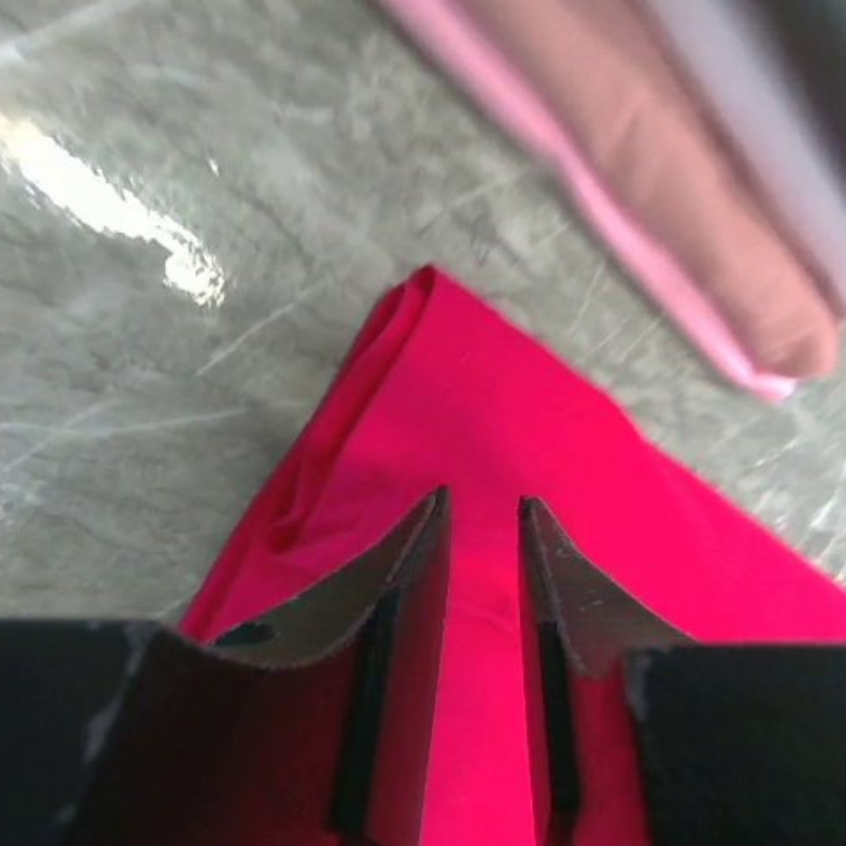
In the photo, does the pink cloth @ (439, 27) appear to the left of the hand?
Yes.
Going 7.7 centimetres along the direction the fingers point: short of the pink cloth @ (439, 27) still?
Yes.
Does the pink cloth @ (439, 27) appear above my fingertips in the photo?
Yes.
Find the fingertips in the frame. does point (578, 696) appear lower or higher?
Lower.
